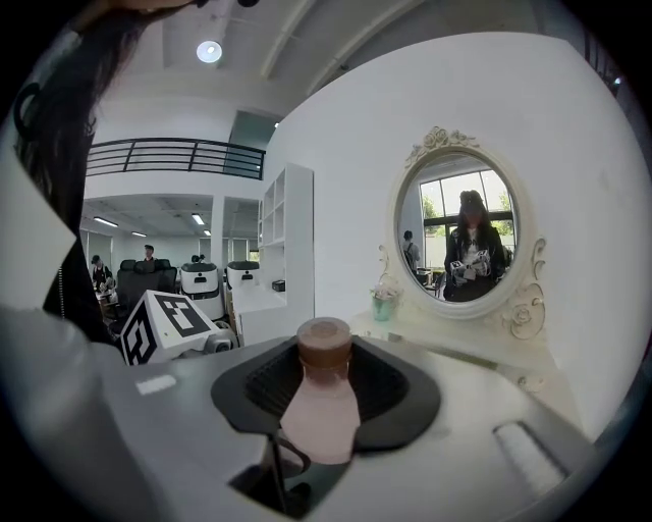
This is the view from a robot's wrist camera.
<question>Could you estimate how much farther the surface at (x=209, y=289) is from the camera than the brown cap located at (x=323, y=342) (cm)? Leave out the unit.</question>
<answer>177.9</answer>
